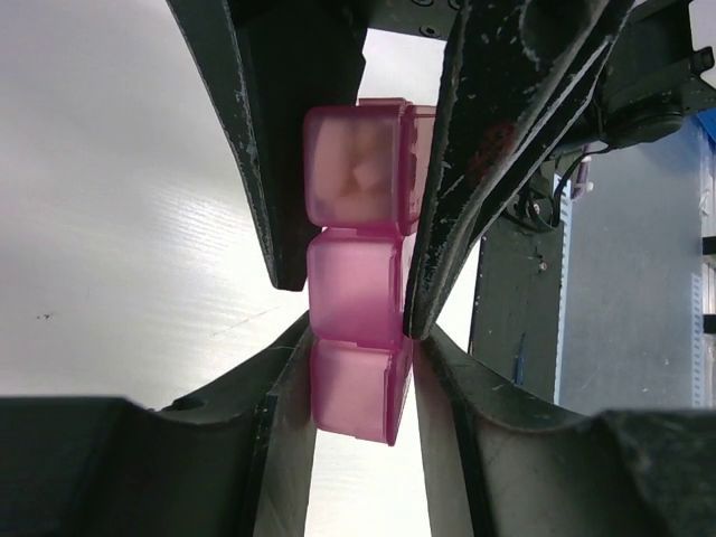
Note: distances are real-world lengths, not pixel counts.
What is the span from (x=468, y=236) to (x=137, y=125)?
0.596ft

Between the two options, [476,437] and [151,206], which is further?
[151,206]

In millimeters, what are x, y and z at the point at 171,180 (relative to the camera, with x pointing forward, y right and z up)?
(219, -97, 45)

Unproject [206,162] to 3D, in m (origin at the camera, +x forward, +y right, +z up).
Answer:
(0.230, -0.083, 0.056)

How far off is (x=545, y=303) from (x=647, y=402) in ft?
0.779

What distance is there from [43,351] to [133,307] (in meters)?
0.039

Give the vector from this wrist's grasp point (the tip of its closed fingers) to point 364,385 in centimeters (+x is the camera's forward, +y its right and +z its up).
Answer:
(-4.1, -0.1, -1.0)

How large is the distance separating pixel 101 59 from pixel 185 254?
99 mm

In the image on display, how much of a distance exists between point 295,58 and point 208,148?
155mm

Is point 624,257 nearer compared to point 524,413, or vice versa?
point 524,413

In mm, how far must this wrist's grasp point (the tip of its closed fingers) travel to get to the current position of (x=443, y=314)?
188

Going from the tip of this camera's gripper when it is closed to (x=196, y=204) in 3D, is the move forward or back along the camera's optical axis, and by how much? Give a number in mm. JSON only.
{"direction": "forward", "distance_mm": 76}

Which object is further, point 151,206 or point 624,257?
point 624,257

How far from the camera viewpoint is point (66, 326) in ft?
0.615

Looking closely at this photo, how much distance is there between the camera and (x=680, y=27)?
0.278m

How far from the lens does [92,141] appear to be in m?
0.199

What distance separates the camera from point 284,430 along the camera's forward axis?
0.084m

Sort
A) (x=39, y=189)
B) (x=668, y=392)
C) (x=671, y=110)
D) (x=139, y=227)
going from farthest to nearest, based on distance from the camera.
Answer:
(x=668, y=392)
(x=671, y=110)
(x=139, y=227)
(x=39, y=189)

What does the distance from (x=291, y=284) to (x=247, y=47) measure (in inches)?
2.42

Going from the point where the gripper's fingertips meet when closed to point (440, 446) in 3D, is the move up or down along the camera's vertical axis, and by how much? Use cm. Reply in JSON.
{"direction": "down", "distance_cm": 1.8}

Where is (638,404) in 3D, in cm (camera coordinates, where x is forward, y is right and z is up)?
(49.8, 31.6, -15.6)

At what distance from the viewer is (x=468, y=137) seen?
72 mm

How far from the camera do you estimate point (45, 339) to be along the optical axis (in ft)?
0.599

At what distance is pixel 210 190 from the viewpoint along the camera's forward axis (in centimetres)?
23.1

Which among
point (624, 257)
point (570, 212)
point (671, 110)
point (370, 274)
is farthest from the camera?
point (624, 257)

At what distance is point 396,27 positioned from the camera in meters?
0.120

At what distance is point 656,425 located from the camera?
32 millimetres
